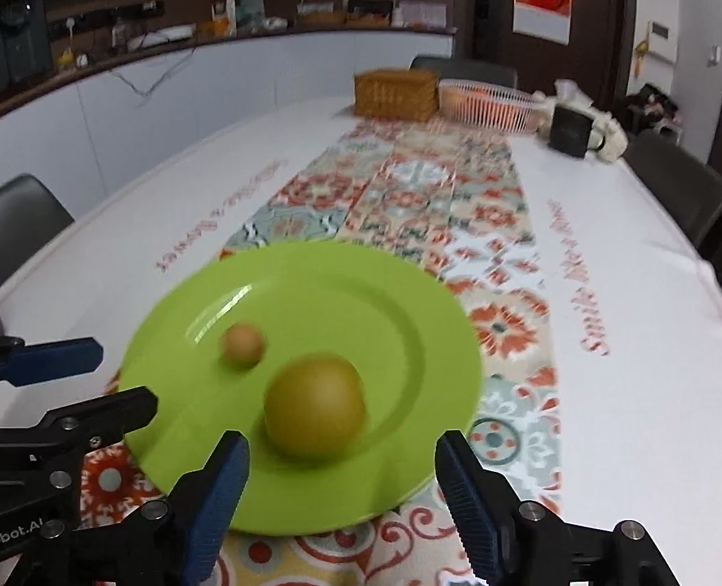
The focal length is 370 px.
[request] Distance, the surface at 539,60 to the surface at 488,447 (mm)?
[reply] Close to 2282 mm.
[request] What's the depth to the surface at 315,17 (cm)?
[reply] The surface at 315,17 sits about 153.5 cm away.
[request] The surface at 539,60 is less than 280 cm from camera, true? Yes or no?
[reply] yes
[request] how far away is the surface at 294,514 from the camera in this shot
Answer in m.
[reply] 0.137 m.
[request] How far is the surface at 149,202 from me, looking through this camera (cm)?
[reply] Somewhere near 43.6 cm.
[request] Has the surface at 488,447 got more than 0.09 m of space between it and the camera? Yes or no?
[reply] yes
